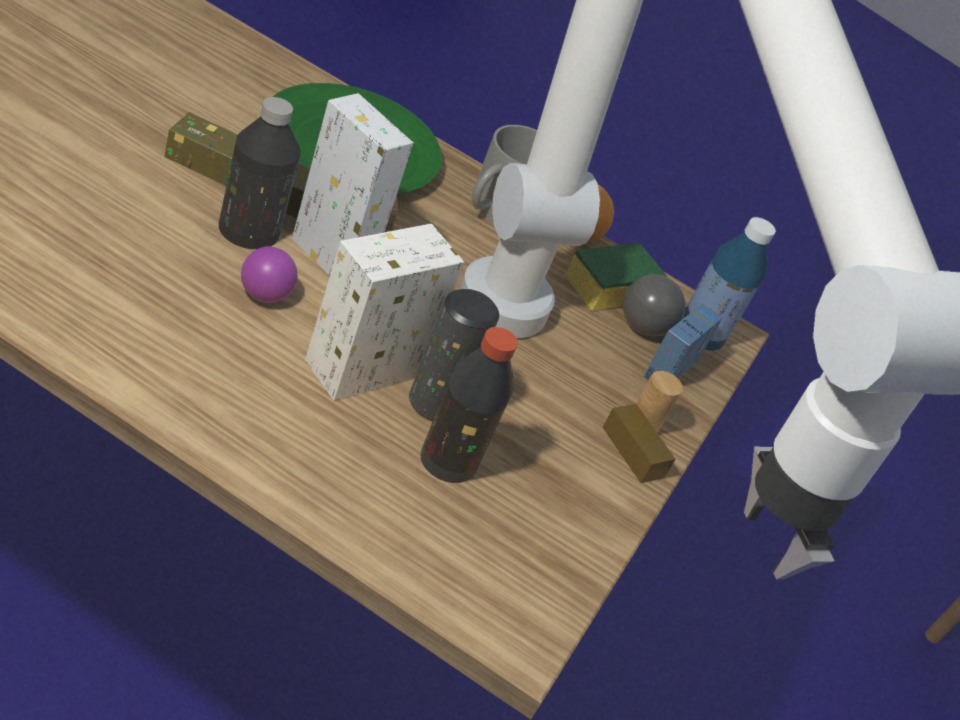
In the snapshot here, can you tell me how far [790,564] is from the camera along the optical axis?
0.881 meters

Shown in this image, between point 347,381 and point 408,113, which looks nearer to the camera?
point 347,381

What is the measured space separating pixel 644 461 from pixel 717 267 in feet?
0.880

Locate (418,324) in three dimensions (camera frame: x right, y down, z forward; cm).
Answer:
(-5.9, -3.4, 118.8)

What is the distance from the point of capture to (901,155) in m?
3.714

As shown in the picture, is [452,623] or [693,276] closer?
[452,623]

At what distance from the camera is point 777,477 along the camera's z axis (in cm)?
85.5

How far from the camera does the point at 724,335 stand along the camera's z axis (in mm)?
1428

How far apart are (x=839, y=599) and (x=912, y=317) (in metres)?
1.684

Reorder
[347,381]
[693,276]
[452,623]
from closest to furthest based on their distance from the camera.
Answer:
[452,623] < [347,381] < [693,276]

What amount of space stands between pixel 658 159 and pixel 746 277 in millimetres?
1949

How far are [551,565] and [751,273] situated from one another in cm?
43.2

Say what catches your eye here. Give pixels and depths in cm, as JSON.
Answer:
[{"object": "box", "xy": [350, 178], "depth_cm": 125.1}, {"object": "block", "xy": [638, 443], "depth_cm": 124.3}]

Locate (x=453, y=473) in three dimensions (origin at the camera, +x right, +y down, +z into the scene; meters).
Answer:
(-0.025, 0.106, 1.160)

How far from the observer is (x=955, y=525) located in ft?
8.394

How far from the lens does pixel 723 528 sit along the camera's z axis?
234.4 centimetres

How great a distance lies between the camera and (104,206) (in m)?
1.298

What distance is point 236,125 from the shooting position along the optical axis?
4.831ft
